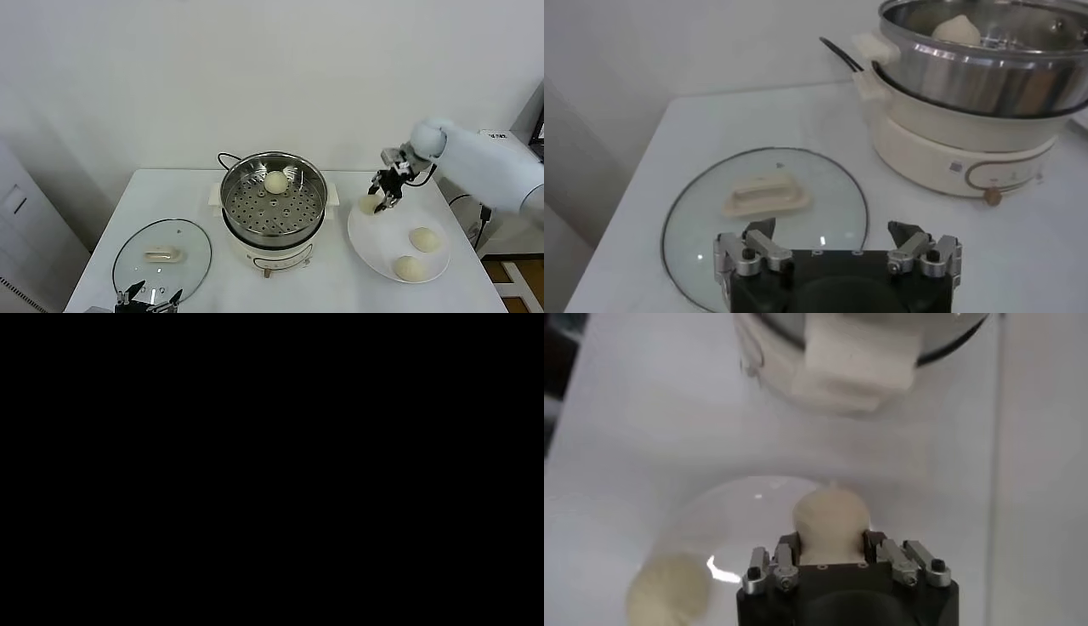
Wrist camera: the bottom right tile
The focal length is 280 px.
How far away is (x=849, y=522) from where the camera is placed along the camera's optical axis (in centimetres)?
21.9

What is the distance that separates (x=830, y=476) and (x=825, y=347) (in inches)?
8.28

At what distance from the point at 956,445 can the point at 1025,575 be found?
0.709 ft

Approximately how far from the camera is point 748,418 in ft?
1.25

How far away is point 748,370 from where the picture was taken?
1.275 ft

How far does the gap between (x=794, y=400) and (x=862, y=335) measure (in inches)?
8.03

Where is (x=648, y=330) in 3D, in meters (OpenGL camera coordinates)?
(-0.231, 0.194, -0.379)

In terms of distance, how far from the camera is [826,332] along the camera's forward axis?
199 millimetres

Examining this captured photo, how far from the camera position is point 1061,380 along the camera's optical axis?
0.45m

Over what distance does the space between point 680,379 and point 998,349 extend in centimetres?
50.2

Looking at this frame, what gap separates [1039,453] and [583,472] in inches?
25.39

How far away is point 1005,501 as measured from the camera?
42.3 cm

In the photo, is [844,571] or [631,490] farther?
[631,490]

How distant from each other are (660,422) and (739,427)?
0.10 meters

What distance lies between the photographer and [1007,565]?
411 mm

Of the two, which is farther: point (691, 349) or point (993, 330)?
point (993, 330)

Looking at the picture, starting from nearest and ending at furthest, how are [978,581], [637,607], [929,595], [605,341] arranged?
[929,595] < [637,607] < [605,341] < [978,581]

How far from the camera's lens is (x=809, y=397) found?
0.922 ft

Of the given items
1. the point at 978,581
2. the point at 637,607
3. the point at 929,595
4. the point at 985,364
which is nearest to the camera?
the point at 929,595

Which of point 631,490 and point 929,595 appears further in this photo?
point 631,490

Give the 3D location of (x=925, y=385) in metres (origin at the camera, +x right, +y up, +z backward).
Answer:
(0.168, 0.137, -0.441)

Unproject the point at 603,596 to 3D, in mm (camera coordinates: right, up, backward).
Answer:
(-251, -143, -326)

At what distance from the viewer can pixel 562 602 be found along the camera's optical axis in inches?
12.55
